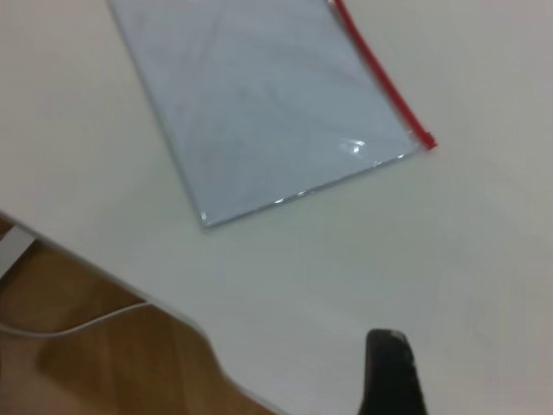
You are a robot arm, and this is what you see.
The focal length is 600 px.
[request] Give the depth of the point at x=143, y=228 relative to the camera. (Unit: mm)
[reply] 538mm
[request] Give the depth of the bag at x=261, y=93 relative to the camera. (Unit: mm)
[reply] 615mm
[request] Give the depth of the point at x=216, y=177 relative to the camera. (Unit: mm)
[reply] 564mm
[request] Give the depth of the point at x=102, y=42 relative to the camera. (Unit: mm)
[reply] 645mm
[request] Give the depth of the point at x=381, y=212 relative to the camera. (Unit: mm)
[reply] 550mm
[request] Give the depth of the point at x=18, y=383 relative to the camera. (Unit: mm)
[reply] 1292mm
